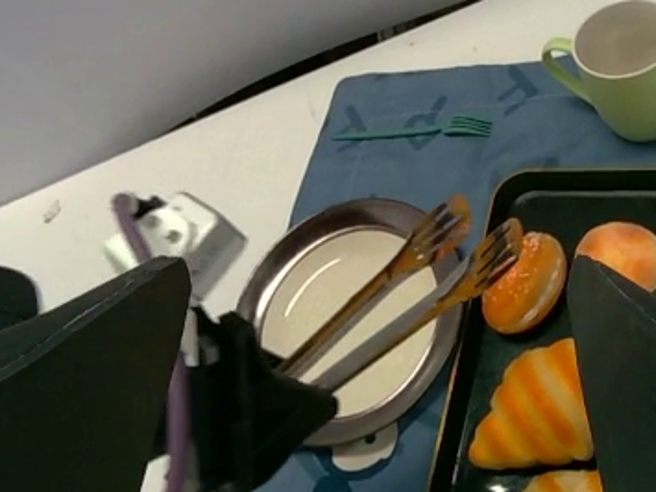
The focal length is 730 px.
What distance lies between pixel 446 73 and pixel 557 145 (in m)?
0.166

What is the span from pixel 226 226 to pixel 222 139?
21.37 inches

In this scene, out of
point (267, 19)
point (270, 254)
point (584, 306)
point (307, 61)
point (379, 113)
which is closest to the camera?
point (584, 306)

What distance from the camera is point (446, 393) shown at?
55.3cm

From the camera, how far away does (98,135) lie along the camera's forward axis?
0.955 meters

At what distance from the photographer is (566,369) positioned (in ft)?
1.586

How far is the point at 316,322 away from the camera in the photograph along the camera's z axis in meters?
0.653

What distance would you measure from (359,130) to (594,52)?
0.275m

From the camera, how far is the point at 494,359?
560mm

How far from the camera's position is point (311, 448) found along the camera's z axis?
1.969ft

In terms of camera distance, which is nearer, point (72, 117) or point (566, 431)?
point (566, 431)

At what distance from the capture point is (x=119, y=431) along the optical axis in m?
0.121

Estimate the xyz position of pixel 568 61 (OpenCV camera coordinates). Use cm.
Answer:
(22.5, -17.2, 64.9)

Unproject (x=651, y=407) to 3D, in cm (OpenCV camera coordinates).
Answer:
(4.7, 2.3, 10.1)

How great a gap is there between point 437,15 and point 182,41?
11.63 inches

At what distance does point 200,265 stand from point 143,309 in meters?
0.211

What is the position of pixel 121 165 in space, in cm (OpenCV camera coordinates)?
(-26.0, -10.3, 94.3)

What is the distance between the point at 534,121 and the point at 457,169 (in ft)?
0.276

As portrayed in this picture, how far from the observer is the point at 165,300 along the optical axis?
141 millimetres

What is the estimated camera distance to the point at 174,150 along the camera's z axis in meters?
0.903

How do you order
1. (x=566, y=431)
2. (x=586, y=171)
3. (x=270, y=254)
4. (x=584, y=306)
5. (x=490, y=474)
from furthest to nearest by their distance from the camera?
1. (x=270, y=254)
2. (x=586, y=171)
3. (x=490, y=474)
4. (x=566, y=431)
5. (x=584, y=306)

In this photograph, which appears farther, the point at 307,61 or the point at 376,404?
the point at 307,61

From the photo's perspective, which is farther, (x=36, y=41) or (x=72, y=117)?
(x=72, y=117)
